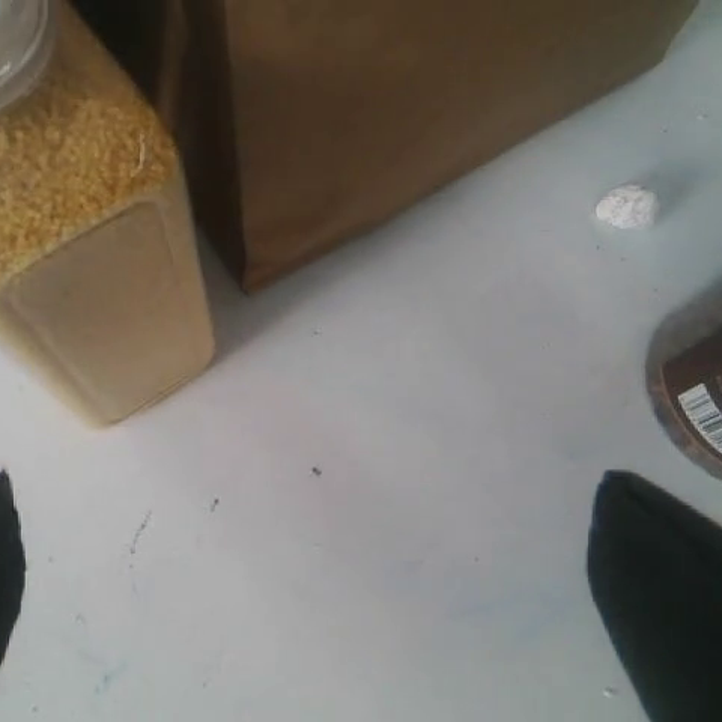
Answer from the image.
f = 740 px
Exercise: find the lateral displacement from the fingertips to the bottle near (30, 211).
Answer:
5.1 cm left
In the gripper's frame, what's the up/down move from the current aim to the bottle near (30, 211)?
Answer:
4.4 cm up
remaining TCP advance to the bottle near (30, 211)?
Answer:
3.6 cm
